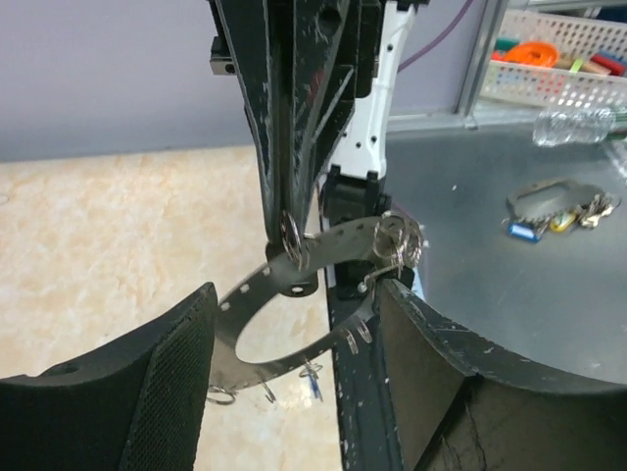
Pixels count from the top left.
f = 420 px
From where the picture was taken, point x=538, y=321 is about 559 mm away.
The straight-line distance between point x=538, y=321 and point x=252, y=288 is 512 mm.
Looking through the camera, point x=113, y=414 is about 67 mm away.
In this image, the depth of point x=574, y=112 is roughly 740 mm.
